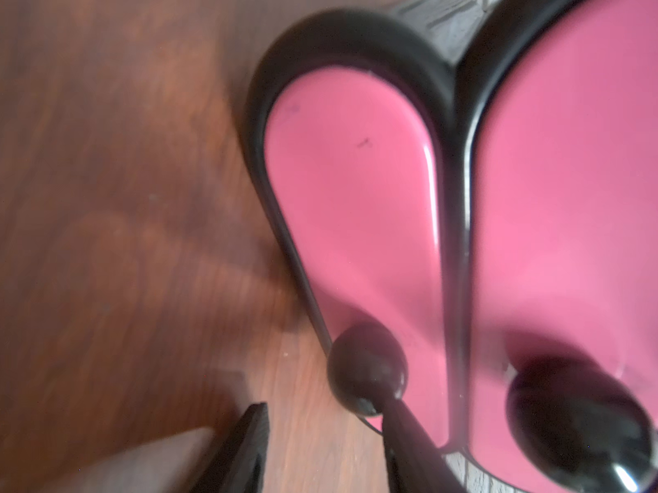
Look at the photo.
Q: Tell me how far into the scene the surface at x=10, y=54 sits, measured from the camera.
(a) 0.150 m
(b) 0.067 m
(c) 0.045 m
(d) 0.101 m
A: c
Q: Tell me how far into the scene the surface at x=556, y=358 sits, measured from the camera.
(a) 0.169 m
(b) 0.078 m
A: b
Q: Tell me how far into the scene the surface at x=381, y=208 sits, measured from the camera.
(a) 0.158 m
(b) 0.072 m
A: b
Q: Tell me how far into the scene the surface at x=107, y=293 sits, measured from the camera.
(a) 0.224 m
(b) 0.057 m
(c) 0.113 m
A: b
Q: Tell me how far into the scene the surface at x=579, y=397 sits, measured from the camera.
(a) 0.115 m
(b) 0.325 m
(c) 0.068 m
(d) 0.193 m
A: c
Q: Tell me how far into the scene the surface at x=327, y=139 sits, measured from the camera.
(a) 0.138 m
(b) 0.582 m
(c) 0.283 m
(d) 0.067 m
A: d
